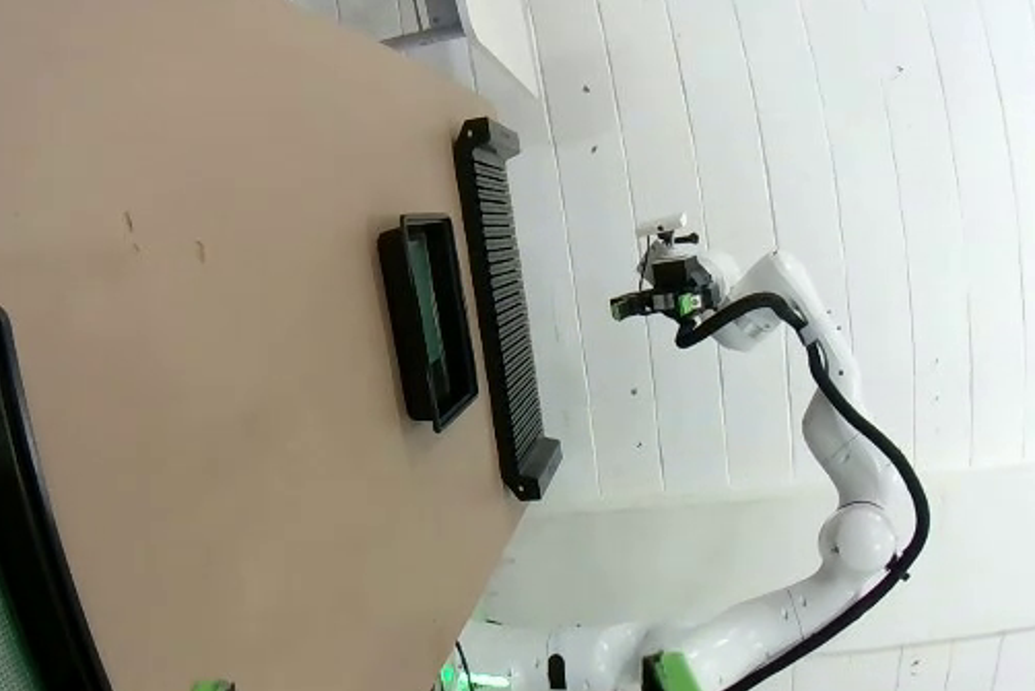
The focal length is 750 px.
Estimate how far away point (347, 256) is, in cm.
55.2
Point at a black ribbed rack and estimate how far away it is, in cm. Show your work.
Position in the image: (528, 456)
Endpoints: (482, 117), (534, 500)
Apparent size = √((534 − 482)² + (500 − 117)²) = 387 px
Actual size ≈ 47.5 cm
Depth = focal length × actual size ÷ apparent size = 750 × 47.5 ÷ 387 = 92.1 cm
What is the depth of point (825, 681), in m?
2.141
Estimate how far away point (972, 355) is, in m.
1.788
